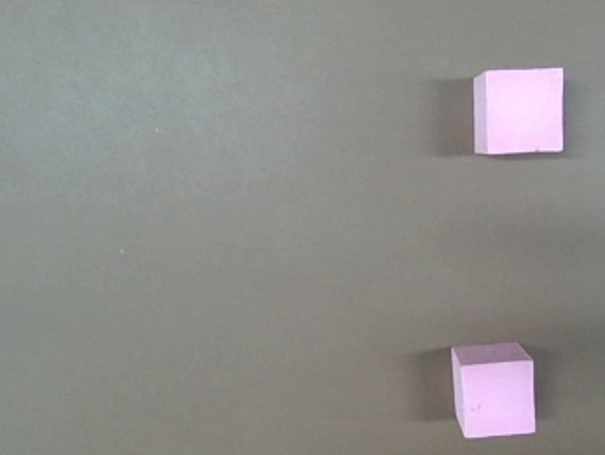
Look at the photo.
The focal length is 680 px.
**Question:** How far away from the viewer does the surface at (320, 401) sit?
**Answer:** I'd estimate 60.6 cm.

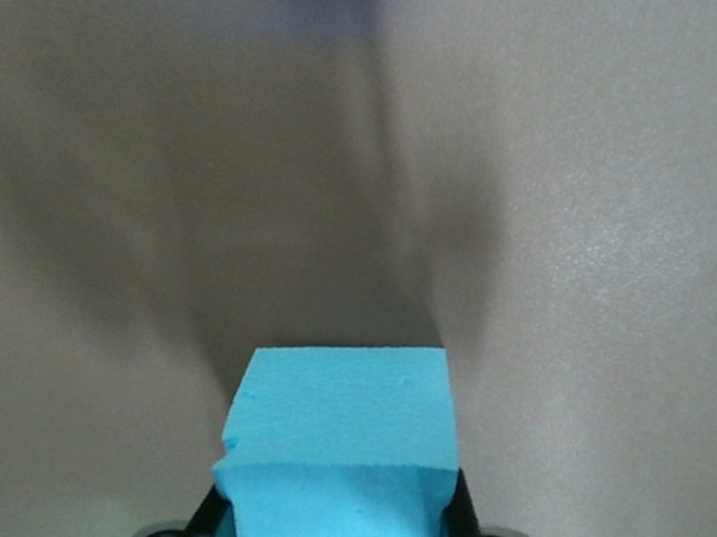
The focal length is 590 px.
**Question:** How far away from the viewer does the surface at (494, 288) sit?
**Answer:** I'd estimate 16.8 cm.

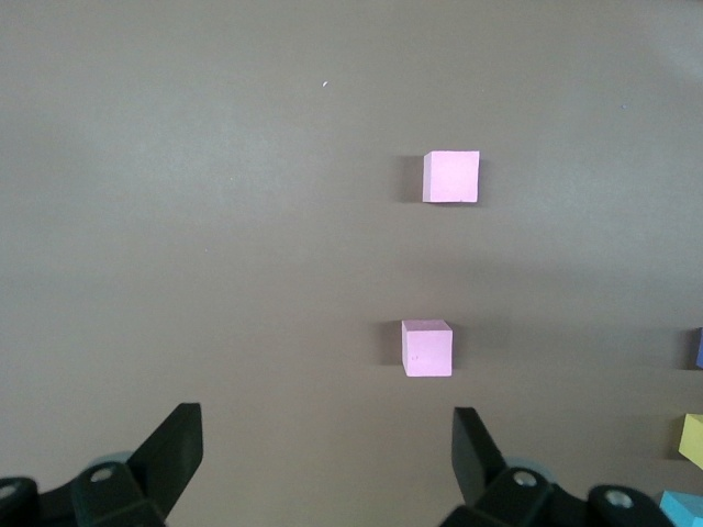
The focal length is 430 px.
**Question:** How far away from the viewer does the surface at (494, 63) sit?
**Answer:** I'd estimate 56.8 cm.

